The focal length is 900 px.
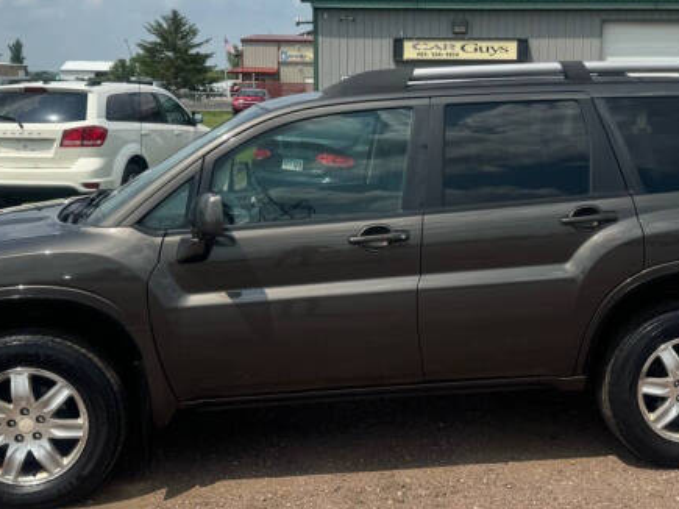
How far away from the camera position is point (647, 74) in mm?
4188

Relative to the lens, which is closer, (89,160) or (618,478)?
(618,478)

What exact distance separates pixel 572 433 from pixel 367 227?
62.8 inches

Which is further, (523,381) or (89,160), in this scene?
(89,160)

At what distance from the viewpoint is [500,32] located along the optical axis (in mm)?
21828

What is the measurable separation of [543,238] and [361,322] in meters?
0.87

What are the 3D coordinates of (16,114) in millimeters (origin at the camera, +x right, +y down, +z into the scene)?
(-3581, -1565, 10231)

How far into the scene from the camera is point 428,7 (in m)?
21.6

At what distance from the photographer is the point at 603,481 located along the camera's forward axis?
3.97 metres

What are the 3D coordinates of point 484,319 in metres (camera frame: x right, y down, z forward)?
(0.63, 0.28, 3.89)

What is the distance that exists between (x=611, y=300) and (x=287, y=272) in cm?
141

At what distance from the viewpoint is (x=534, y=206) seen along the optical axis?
12.8 ft

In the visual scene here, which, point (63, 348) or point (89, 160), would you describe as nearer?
point (63, 348)

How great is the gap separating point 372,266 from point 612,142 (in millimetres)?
1239

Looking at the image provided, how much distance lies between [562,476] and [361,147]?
1.72 meters

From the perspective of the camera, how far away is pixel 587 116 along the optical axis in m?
4.04

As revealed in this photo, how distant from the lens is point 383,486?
4.03m

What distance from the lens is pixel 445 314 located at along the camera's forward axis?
12.7ft

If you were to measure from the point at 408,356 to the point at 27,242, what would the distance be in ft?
5.52

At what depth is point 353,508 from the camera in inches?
151

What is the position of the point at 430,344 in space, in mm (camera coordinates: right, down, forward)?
(393, 385, 3912)
